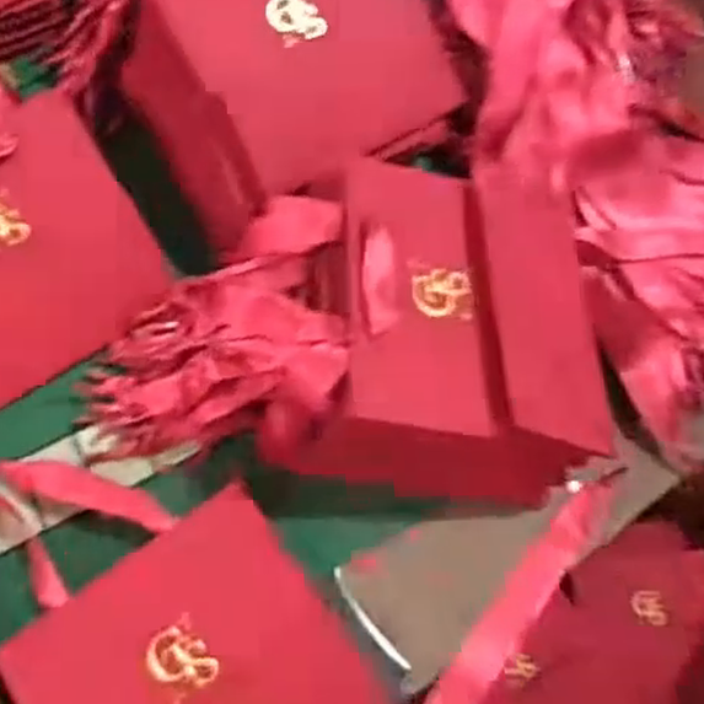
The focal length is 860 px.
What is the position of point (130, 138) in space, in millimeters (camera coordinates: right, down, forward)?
(-145, -140, 538)

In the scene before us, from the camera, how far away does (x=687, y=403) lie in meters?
0.504

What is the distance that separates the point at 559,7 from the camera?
51.7 cm

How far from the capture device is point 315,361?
0.398 meters

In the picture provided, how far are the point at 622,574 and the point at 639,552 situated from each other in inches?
1.16

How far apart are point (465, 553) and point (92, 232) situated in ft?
0.857

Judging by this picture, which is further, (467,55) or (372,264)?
(467,55)

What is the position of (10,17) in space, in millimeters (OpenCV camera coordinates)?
(-214, -209, 494)

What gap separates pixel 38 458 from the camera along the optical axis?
0.452 metres

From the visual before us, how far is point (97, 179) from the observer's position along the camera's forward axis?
0.471 m

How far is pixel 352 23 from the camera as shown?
0.478 metres

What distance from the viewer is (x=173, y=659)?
415 mm

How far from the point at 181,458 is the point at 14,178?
0.589 feet

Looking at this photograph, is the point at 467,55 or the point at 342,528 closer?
the point at 342,528

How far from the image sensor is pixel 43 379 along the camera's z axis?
45.9 cm

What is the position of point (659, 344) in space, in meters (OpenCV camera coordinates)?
(0.166, -0.007, 0.508)

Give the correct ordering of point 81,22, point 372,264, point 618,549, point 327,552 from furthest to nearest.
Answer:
1. point 618,549
2. point 81,22
3. point 327,552
4. point 372,264

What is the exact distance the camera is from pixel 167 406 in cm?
44.0

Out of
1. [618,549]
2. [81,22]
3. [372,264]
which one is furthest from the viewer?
[618,549]

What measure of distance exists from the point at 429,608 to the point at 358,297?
164 millimetres

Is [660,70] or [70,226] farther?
[660,70]

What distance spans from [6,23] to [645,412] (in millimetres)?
437

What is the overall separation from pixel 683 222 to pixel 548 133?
9.6cm
